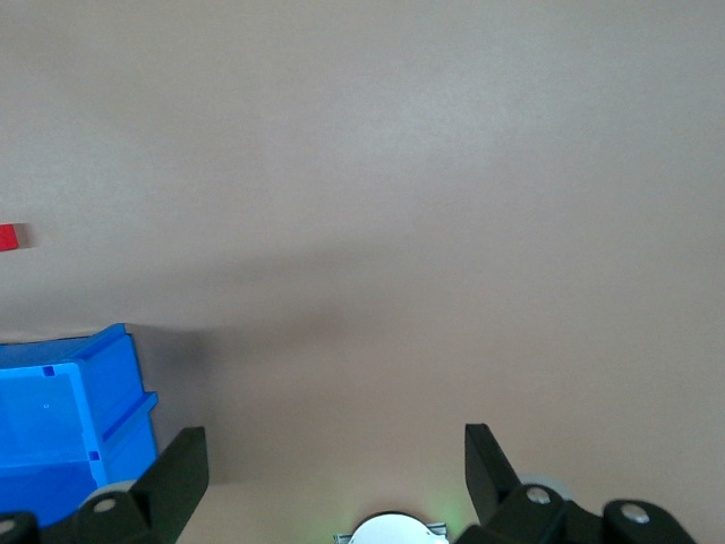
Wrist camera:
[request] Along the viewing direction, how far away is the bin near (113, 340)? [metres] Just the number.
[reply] 0.622
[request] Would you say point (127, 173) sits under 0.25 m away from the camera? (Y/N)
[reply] N
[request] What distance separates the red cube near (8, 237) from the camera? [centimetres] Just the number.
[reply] 62.2
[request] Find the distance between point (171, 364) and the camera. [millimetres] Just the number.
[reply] 674
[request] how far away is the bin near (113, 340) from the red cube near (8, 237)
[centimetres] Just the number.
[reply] 21.2
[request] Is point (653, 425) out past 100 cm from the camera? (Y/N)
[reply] N
